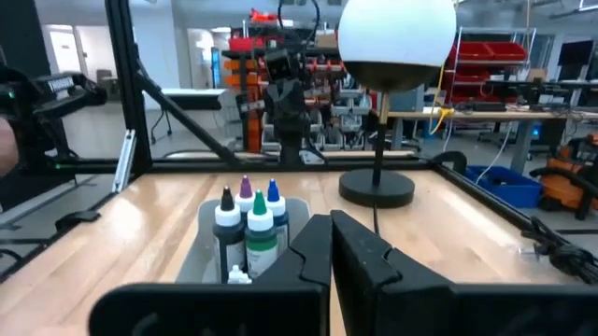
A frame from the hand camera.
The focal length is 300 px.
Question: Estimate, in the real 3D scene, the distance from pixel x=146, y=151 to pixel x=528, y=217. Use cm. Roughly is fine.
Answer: 79

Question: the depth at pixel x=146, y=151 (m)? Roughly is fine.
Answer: 0.72

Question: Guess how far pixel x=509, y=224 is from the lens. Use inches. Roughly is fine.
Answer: 20

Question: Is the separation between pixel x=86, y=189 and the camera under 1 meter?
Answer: no

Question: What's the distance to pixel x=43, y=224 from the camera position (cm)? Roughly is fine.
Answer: 217

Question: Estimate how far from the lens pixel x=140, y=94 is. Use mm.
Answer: 687

